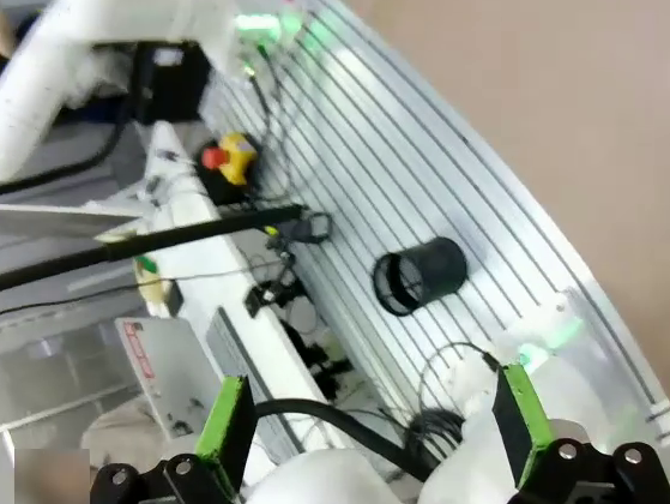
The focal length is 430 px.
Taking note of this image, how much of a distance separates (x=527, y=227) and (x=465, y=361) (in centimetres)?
21.1

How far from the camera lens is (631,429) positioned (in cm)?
38.0

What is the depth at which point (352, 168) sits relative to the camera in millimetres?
675

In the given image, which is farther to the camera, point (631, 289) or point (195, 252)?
point (195, 252)

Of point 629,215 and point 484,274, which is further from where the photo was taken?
point 484,274

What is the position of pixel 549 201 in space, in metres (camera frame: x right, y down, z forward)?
(0.166, -0.041, 0.311)

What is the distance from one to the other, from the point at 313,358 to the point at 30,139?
1.996 feet

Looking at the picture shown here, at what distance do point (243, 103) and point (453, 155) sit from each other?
1.675 feet

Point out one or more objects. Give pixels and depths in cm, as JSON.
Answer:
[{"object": "slotted metal plate", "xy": [444, 178], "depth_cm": 55.0}, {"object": "black cylinder", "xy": [420, 275], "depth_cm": 49.9}]

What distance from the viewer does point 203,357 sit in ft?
3.346

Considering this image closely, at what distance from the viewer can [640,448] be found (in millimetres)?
82

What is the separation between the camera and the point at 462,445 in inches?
13.80

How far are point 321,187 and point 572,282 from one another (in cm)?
43.8

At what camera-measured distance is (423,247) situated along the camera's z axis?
531 mm

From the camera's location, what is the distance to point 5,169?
20.56 inches

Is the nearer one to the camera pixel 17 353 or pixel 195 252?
pixel 195 252

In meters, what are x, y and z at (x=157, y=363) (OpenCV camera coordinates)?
(-0.403, 0.247, 0.917)

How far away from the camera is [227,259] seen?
855 millimetres
